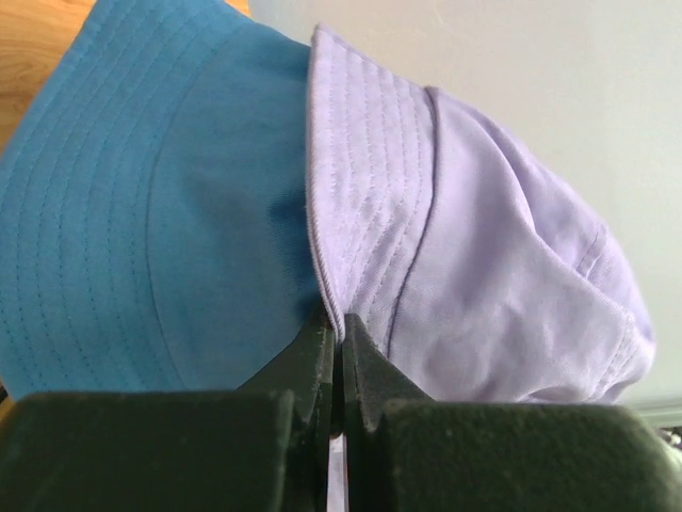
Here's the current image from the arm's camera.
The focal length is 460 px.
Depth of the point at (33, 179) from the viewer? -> 5.6 in
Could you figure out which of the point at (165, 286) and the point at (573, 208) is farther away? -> the point at (573, 208)
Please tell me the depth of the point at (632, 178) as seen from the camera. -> 26.2 in
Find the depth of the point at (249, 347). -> 5.5 in
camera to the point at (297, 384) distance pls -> 3.3 in
